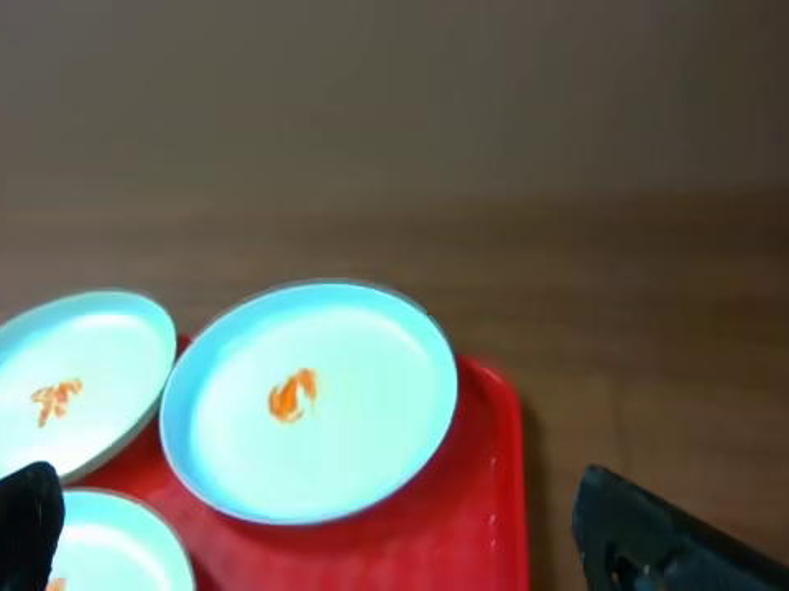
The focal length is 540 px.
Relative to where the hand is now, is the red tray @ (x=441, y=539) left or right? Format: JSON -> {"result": "right"}
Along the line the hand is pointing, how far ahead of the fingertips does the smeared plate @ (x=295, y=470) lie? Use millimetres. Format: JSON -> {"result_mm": 166}
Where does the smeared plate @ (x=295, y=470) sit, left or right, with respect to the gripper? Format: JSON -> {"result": "left"}
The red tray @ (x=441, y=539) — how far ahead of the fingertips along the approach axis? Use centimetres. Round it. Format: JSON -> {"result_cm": 12}
